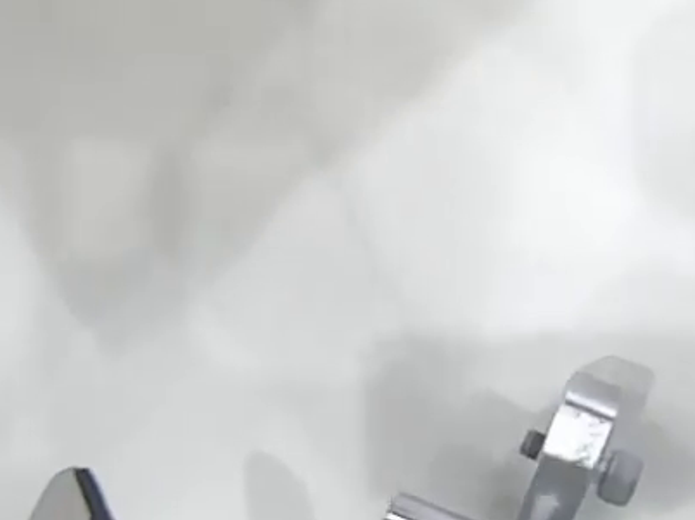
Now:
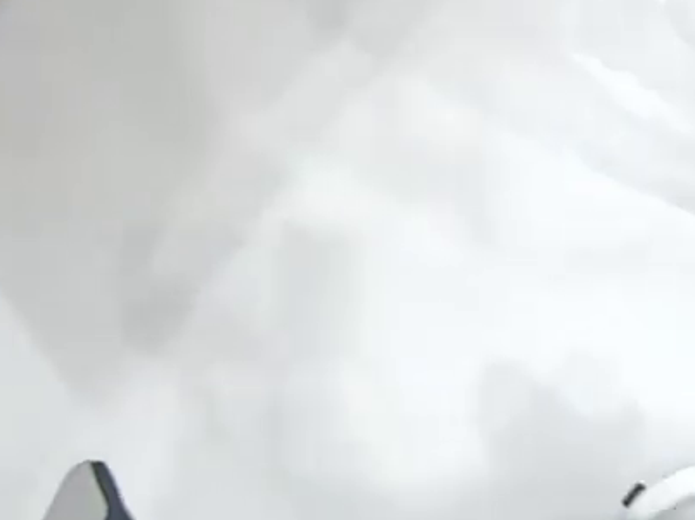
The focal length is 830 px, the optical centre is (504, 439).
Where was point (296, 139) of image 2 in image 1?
out of view
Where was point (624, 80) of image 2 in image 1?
out of view
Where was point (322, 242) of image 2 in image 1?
[483, 169]
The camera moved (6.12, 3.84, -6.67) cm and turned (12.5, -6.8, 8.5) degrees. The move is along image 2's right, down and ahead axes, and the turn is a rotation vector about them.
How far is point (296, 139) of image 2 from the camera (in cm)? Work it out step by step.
Same point in image 1: out of view, so can't triangulate
Depth by eye ≈ 23.4 cm
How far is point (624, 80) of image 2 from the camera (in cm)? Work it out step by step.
Same point in image 1: out of view, so can't triangulate
Depth by eye ≈ 20.7 cm
